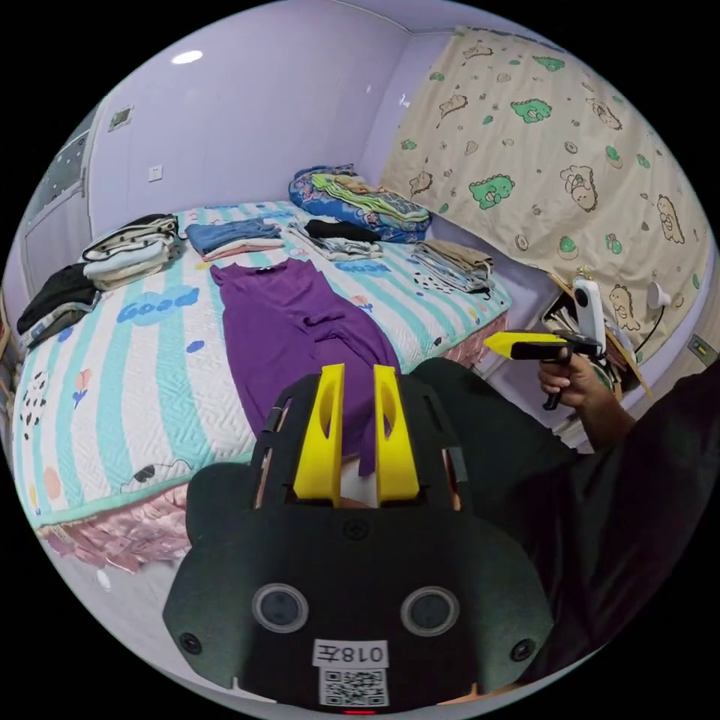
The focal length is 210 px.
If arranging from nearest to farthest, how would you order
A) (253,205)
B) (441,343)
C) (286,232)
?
(441,343) → (286,232) → (253,205)

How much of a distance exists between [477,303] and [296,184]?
1.855 metres

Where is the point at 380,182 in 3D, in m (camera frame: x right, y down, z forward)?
(0.168, -1.734, 1.543)

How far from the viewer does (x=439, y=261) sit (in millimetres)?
1167

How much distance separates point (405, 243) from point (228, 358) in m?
1.539

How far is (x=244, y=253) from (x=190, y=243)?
32.5cm

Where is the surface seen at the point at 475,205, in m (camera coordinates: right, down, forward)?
(0.778, -1.107, 1.072)

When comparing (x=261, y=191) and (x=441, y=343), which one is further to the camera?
(x=261, y=191)

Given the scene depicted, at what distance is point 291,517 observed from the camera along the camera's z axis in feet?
0.158

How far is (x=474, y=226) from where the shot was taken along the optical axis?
3.787 ft

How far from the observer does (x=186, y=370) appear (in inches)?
14.13

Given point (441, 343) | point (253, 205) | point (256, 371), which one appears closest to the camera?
point (256, 371)

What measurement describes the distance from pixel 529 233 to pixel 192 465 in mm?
1819

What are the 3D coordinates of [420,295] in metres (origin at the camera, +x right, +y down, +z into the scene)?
(0.257, -0.313, 0.891)

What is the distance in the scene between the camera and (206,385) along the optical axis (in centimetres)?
35.9

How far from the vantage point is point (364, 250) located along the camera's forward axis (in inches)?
39.21

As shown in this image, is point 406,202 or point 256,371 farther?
point 406,202

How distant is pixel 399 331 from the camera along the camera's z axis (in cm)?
64.4

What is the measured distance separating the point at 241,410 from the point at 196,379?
12.6cm

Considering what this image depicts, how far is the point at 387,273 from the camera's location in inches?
38.00

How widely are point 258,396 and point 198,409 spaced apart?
4.94 inches

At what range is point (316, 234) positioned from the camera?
91.7 cm
